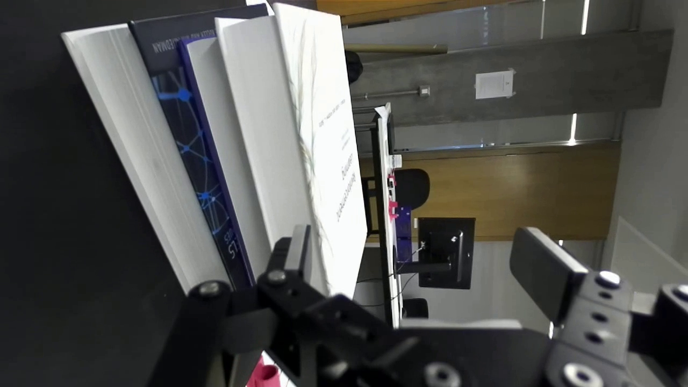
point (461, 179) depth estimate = 3.90 meters
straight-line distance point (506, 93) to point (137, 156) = 3.45 meters
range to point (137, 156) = 0.24 meters
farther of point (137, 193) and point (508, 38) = point (508, 38)
